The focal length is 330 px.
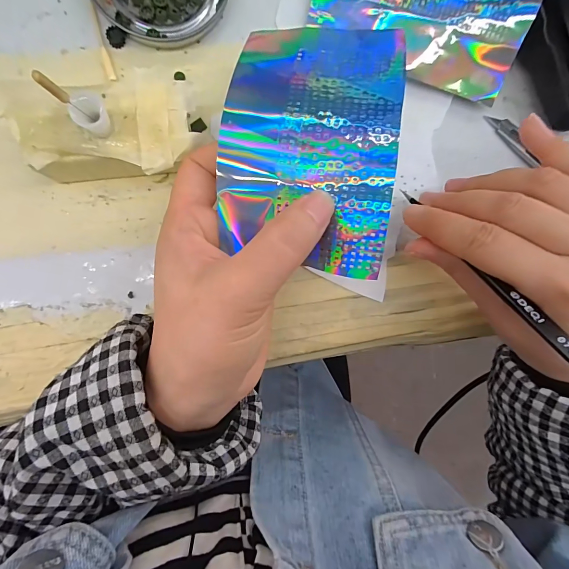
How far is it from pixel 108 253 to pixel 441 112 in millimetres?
223

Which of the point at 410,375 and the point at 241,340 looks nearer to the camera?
the point at 241,340

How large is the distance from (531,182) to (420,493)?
19.6 centimetres

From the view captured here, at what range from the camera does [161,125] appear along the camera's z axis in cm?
15.9

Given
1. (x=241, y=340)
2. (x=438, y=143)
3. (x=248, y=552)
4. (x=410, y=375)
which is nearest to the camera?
(x=241, y=340)

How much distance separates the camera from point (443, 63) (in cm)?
20.4

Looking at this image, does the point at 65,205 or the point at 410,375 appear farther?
the point at 410,375

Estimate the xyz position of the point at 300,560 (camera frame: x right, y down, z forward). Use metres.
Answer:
(0.008, 0.139, 0.161)

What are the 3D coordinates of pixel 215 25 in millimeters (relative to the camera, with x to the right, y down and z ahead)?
(-40, -150, 194)

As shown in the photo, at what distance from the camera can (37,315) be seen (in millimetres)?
185

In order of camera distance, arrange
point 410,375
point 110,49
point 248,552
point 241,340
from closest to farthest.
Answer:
point 241,340 < point 248,552 < point 110,49 < point 410,375

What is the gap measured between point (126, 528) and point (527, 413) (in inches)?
9.05

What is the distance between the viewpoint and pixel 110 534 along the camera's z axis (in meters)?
0.150

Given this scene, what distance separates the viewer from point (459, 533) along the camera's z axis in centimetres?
17.8

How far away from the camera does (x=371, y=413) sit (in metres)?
1.033

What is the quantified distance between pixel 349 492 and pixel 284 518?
0.043 m

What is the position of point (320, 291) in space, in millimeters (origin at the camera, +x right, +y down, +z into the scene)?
(23, 5, 208)

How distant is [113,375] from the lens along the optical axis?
5.28 inches

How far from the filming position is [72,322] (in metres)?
0.188

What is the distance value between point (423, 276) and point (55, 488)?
0.224 meters

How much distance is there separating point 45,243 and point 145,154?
0.271 ft

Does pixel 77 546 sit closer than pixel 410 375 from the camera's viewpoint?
Yes

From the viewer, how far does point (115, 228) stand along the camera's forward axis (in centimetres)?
18.8
